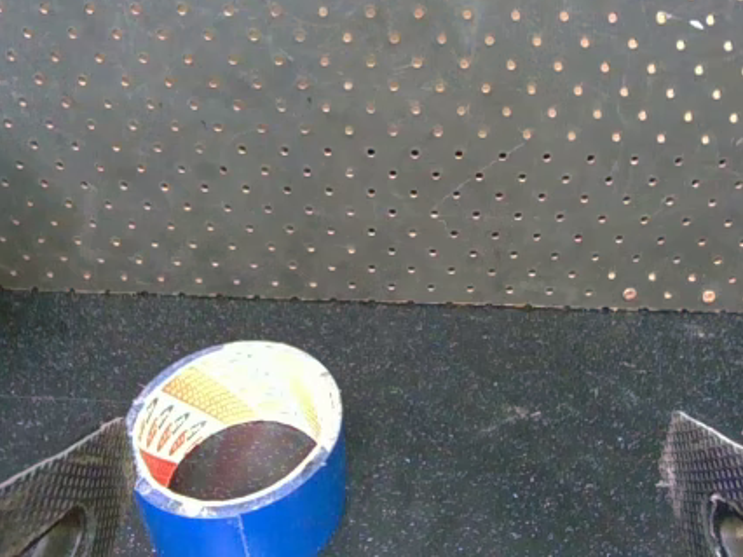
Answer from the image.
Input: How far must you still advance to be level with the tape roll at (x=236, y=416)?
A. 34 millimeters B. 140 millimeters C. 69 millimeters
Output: B.
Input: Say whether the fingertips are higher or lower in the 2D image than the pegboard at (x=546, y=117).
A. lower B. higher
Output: A.
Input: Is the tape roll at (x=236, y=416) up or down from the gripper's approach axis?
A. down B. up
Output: A.
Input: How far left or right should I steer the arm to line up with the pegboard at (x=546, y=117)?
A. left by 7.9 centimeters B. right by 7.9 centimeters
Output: B.
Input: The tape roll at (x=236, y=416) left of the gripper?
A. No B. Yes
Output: B.
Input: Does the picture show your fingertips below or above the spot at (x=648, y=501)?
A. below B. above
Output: B.
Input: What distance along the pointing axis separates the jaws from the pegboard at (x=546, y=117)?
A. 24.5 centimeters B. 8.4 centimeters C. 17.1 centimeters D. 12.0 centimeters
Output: A.
